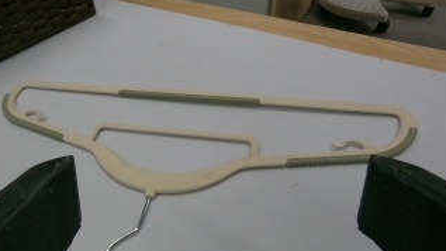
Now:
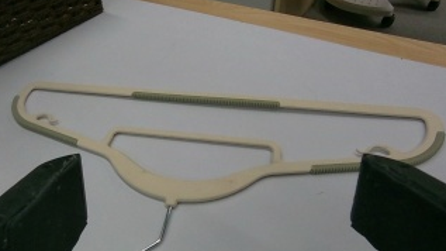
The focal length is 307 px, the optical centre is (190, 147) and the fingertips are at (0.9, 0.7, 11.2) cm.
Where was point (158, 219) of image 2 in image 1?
[137, 209]
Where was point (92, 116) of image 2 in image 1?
[79, 113]
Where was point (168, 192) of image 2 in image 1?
[147, 184]
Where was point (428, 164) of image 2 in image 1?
[399, 157]
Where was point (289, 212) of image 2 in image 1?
[263, 202]
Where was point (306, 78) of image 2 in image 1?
[287, 77]
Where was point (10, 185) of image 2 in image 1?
[0, 187]
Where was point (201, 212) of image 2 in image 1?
[179, 203]
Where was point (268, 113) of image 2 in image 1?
[248, 110]
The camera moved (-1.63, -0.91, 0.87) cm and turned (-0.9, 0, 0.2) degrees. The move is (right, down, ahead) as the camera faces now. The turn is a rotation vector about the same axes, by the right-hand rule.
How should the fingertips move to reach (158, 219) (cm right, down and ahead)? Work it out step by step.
Match in image 1: (137, 209)
Lens distortion: small
With the camera's turn undone = (137, 209) rotated by (0.9, 0, -0.2) degrees = (137, 204)
Parallax in x = 137 − 158 = -21 px
Pixels from centre = 137 − 190 = -53 px
Depth = (focal length × move right − pixels from centre × move ahead) / parallax = (307 × (-1.63) − (-53) × 0.87) / (-21) = (-500.41 − (-46.11)) / (-21) = -454.3 / (-21) = 21.6 cm
Right of the camera = (x − centre x) × depth / focal length = (158 − 190) × 21.6 / 307 = -2.3 cm
Down from the camera = (y − centre y) × depth / focal length = (219 − 147) × 21.6 / 307 = 5.1 cm
From the fingertips = (right, down, depth) − fingertips = (-2.3, 5.1, 21.6) − (0.9, 0.7, 11.2) = (-3.2, 4.4, 10.4) cm
Between the fingers? no
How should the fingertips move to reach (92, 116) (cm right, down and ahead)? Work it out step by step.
Match in image 1: (79, 113)
Lens distortion: small
With the camera's turn undone = (79, 113) rotated by (0.9, 0, -0.2) degrees = (79, 108)
Parallax in x = 79 − 92 = -13 px
Pixels from centre = 79 − 190 = -111 px
Depth = (focal length × move right − pixels from centre × move ahead) / parallax = (307 × (-1.63) − (-111) × 0.87) / (-13) = (-500.41 − (-96.57)) / (-13) = -403.84 / (-13) = 31.1 cm
Right of the camera = (x − centre x) × depth / focal length = (92 − 190) × 31.1 / 307 = -9.9 cm
Down from the camera = (y − centre y) × depth / focal length = (116 − 147) × 31.1 / 307 = -3.1 cm
From the fingertips = (right, down, depth) − fingertips = (-9.9, -3.1, 31.1) − (0.9, 0.7, 11.2) = (-10.8, -3.8, 19.9) cm
Between the fingers? no
